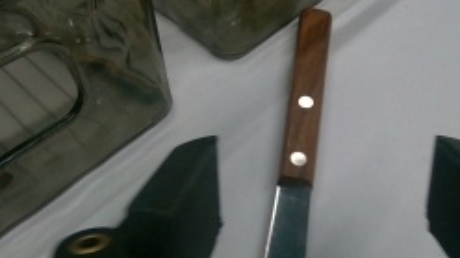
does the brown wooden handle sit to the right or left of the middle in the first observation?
right
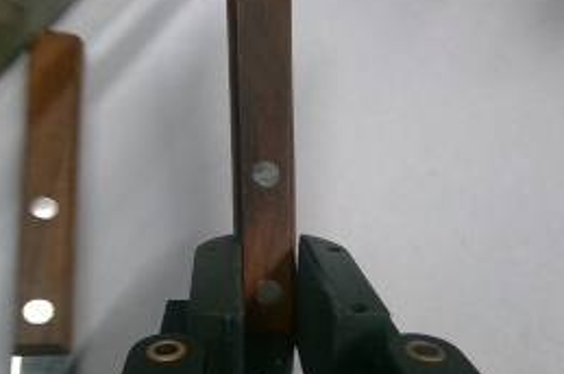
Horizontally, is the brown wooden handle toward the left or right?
left
